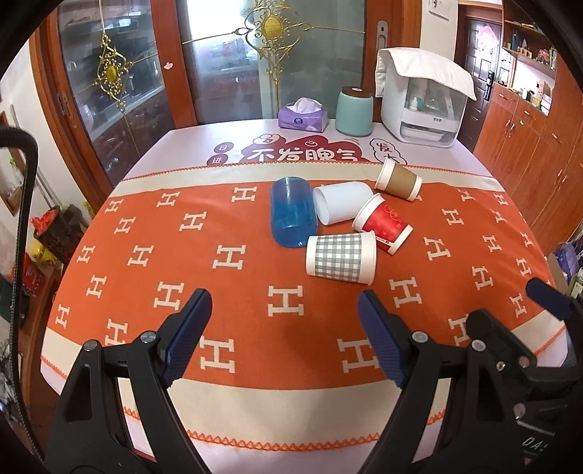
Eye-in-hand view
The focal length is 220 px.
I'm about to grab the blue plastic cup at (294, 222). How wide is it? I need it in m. 0.067m
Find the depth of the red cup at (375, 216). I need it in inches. 12.3in
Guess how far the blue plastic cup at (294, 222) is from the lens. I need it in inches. 12.5in
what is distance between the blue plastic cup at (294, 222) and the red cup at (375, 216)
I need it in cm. 12.0cm
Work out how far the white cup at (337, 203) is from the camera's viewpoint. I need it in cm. 34.4cm
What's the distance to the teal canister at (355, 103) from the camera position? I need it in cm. 53.4cm
